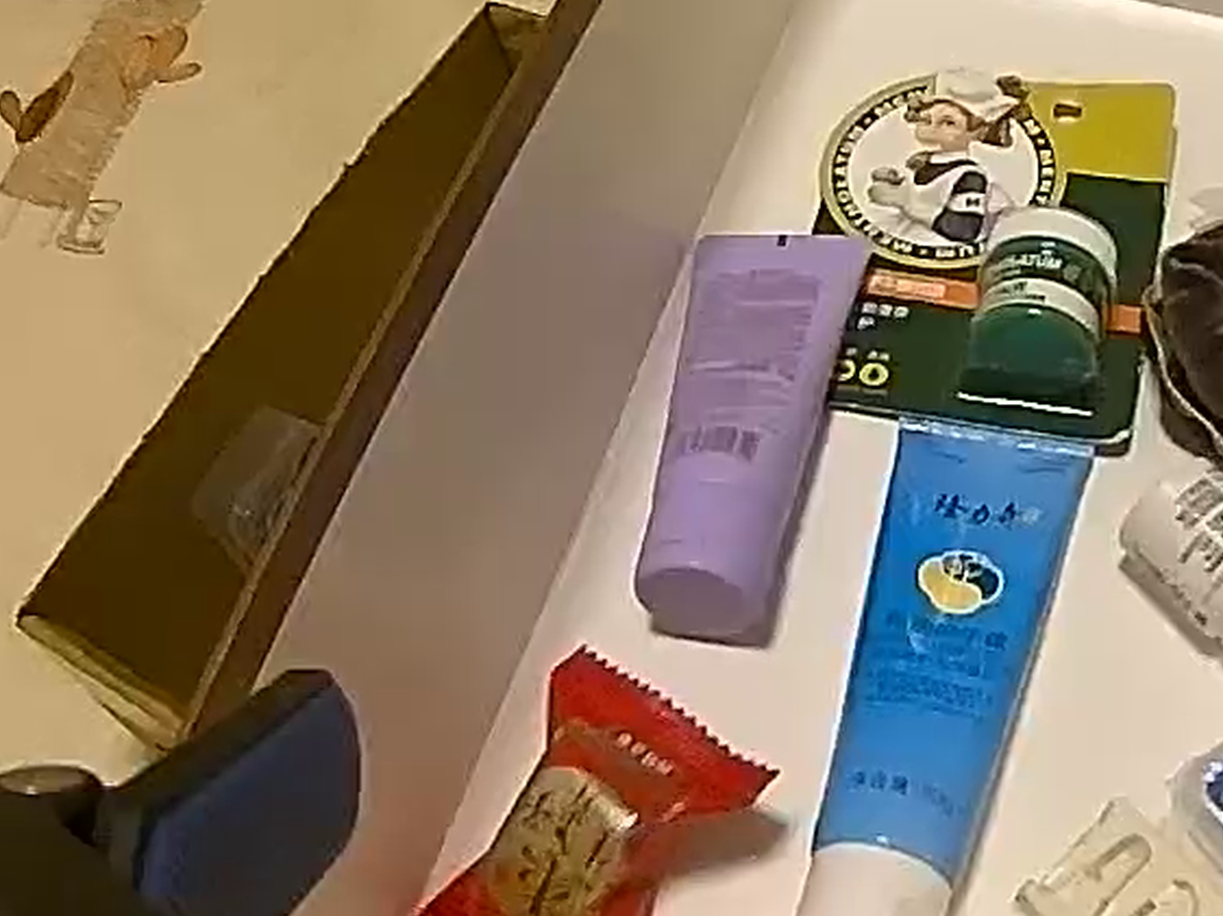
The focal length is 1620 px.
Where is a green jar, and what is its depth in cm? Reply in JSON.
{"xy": [1041, 307], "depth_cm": 37.0}
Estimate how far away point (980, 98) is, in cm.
44.6
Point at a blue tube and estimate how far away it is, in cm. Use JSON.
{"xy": [943, 655], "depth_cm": 33.4}
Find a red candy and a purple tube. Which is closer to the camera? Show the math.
Red candy: pixel (588, 840), depth ≈ 30.2 cm
Purple tube: pixel (747, 427), depth ≈ 36.1 cm
Depths: 30.2 < 36.1
Closer: red candy
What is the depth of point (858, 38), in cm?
46.8
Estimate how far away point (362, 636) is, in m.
0.27
